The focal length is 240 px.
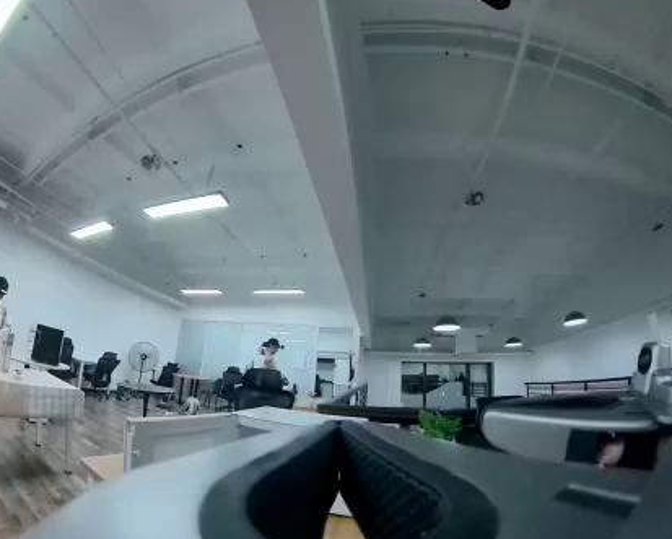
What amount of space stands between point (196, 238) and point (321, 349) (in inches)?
126.04

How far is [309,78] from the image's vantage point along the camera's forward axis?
2.599 ft

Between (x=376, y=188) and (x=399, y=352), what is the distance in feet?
11.480

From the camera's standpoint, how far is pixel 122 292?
4078 mm

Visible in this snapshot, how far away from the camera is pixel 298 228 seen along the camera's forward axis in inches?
138.80

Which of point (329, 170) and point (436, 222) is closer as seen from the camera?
point (329, 170)

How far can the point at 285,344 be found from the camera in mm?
4950

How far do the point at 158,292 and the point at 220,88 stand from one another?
181.44 inches

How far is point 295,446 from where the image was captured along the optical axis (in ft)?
0.243

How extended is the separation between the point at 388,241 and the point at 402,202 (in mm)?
628

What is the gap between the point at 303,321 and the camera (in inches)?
204.12

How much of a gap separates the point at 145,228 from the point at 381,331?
468.4 centimetres

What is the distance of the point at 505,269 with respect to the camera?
10.381ft

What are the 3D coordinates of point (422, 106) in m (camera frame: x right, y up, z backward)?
(0.651, 1.256, -1.678)

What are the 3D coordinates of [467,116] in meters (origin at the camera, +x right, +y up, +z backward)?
(1.022, 1.222, -1.669)

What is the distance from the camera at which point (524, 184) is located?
205.9 cm

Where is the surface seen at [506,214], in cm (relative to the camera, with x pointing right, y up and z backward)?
(186.5, 64.6, -239.0)

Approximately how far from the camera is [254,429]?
0.635 m

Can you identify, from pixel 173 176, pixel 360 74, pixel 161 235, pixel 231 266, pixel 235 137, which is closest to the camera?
pixel 360 74

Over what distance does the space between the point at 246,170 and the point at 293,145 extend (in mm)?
659

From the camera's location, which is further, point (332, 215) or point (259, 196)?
point (259, 196)

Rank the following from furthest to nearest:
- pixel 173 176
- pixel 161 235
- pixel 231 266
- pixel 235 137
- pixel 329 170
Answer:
pixel 231 266 → pixel 161 235 → pixel 173 176 → pixel 235 137 → pixel 329 170

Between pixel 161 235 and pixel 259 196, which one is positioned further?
pixel 161 235
